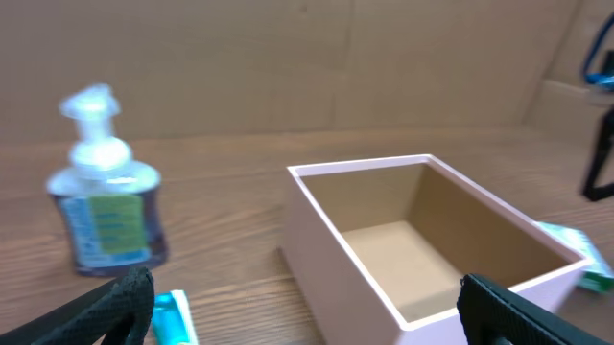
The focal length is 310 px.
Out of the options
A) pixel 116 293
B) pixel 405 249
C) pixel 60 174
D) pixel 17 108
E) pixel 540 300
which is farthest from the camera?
pixel 17 108

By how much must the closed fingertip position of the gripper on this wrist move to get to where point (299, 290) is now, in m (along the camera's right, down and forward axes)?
(-0.008, 0.082, 0.213)

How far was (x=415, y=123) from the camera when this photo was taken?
2.616 ft

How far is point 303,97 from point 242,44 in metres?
0.160

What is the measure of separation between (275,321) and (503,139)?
77.4 cm

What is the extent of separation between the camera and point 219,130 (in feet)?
1.992

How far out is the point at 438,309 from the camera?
308 millimetres

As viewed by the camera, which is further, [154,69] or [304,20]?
[304,20]

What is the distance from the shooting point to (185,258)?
12.87 inches

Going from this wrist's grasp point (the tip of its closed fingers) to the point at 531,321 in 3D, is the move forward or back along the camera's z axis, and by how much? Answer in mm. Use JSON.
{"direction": "back", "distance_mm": 30}

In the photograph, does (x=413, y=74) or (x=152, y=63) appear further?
(x=413, y=74)

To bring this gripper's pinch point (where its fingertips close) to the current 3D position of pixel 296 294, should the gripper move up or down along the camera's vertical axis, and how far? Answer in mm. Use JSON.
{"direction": "down", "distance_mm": 84}

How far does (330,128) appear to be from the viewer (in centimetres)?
70.7

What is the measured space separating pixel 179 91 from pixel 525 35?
0.846 meters

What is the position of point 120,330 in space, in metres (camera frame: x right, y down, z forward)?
(-0.050, 0.042, 0.082)

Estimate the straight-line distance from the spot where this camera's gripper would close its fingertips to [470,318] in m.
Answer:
0.048

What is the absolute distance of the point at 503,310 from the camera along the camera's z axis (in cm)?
7.4

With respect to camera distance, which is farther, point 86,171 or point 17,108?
point 17,108

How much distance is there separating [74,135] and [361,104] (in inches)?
21.74

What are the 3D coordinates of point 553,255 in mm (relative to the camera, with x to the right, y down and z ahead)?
(204, 68, 257)

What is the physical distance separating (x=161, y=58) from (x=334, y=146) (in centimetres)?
34.4

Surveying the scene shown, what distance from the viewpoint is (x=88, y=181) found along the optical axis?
0.809 ft

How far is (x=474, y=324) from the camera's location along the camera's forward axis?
8.7 centimetres

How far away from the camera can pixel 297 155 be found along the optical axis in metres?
0.570

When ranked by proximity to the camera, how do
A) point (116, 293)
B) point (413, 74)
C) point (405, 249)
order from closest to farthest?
point (116, 293) → point (405, 249) → point (413, 74)

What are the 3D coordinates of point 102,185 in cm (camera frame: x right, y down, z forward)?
(-16.4, 0.9, 24.6)

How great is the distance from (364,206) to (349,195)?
0.033 metres
